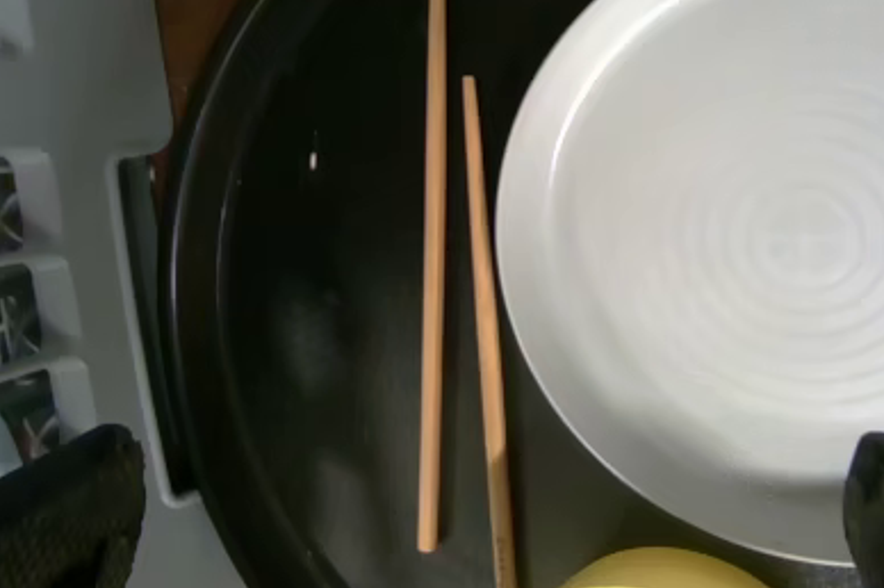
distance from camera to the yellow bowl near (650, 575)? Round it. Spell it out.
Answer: Twenty-two centimetres.
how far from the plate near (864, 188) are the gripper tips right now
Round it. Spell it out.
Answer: Seventeen centimetres.
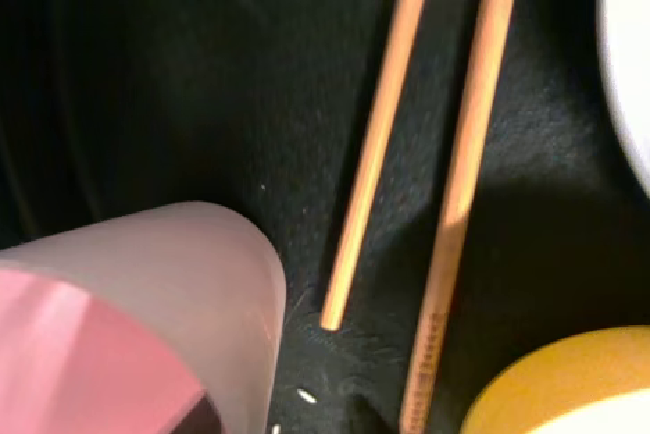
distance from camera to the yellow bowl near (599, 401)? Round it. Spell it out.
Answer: Eleven centimetres.
